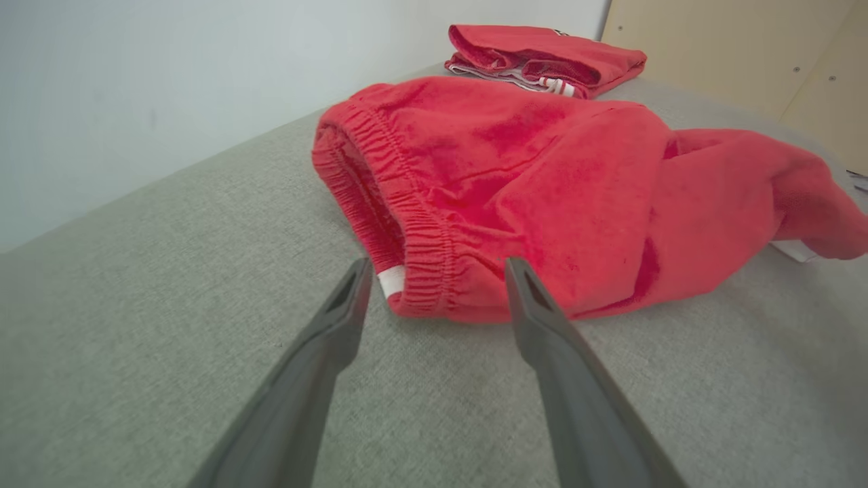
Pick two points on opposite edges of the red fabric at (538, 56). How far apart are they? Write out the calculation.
Physical span ≈ 22.8 cm
Edge pixels: (448, 36), (631, 78)
Span in the image = √((631 − 448)² + (78 − 36)²) = 188 px
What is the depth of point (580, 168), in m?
0.163
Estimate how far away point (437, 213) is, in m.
0.154
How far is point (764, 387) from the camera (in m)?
0.156
